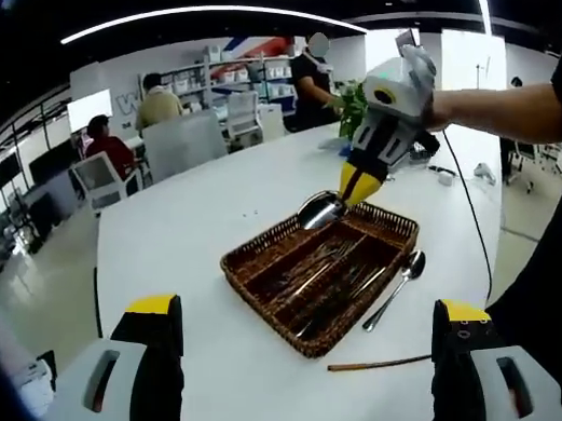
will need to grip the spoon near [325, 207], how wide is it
3.7 centimeters
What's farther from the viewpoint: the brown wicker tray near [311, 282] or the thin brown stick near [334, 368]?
the brown wicker tray
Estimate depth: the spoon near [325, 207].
26.1 centimeters
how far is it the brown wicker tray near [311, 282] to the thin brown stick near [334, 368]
15.7 centimeters
